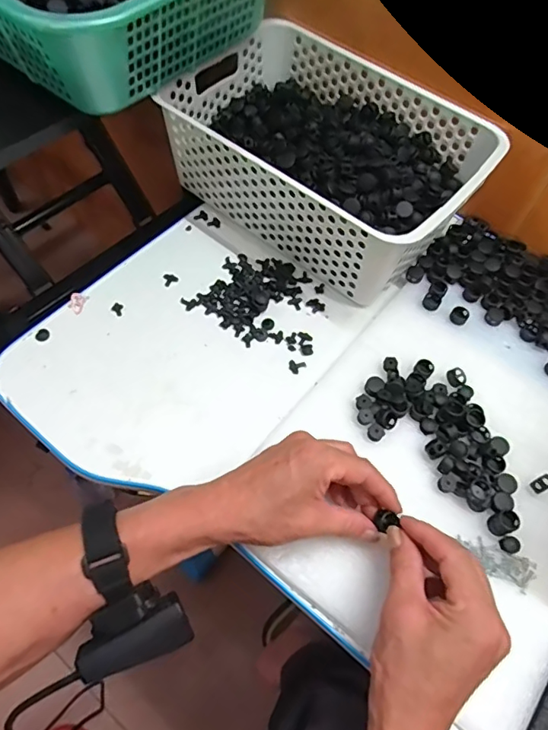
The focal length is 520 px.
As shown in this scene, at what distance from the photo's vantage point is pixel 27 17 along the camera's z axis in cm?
38.4

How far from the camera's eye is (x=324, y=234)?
476 mm

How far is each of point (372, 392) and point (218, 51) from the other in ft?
1.224

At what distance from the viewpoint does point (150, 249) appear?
0.549 metres

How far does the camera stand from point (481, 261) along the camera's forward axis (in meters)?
0.543

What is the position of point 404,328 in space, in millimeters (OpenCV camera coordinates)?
(126, -35, 505)

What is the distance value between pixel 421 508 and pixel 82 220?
129.4 cm

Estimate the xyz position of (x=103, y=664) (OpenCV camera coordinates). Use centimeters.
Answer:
(-10.5, 18.4, 32.0)

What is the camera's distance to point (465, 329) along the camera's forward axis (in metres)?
0.509

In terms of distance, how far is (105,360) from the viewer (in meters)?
0.482

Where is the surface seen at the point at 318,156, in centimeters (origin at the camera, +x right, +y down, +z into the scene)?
(4.4, -20.8, 51.8)

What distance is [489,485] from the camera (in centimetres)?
42.0

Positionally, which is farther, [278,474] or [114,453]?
[114,453]

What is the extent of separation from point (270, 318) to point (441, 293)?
0.174 meters

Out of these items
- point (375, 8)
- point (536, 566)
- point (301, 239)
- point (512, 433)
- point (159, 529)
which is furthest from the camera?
point (375, 8)

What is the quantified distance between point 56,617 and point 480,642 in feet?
0.839

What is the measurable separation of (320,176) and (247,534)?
34.2 centimetres

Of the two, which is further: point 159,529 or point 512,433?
point 512,433

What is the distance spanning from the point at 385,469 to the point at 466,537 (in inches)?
3.13

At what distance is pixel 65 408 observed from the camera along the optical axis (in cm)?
45.3

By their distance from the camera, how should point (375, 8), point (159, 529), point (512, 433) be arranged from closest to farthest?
point (159, 529), point (512, 433), point (375, 8)

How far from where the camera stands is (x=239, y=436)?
449 mm

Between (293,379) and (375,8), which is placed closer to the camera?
(293,379)
